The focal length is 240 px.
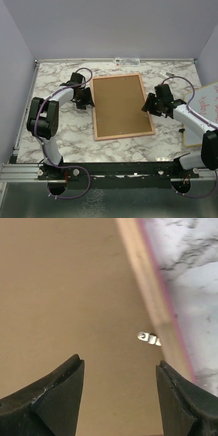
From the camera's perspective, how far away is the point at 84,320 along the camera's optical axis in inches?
9.26

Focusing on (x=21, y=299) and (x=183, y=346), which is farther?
(x=21, y=299)

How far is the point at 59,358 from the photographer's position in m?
0.262

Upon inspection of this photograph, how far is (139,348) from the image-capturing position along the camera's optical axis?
0.219 metres

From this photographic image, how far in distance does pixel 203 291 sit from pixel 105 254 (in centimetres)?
8.9

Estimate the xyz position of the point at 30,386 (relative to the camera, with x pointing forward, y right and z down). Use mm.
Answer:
(101, -33, 25)

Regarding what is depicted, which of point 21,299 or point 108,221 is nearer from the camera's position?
point 108,221

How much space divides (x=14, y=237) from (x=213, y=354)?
219 mm

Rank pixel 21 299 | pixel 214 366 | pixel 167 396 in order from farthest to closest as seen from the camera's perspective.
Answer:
1. pixel 21 299
2. pixel 214 366
3. pixel 167 396

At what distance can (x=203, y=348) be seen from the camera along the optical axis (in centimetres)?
19.5

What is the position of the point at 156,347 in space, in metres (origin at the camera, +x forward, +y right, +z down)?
(0.212, 0.044, 0.019)

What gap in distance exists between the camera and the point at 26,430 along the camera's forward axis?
6.9cm

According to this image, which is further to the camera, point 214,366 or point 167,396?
point 214,366

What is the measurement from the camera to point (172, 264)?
0.187 meters

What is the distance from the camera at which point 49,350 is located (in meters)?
0.264

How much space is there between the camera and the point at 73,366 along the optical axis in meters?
0.130

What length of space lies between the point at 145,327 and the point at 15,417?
0.160 metres

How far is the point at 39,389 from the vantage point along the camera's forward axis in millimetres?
95

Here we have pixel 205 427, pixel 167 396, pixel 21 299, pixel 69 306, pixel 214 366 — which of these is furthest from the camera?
pixel 21 299

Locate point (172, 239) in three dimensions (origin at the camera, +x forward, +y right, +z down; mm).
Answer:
(182, 50, -69)

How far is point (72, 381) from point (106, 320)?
111mm

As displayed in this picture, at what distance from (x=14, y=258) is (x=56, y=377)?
182mm

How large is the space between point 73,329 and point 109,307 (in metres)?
0.049
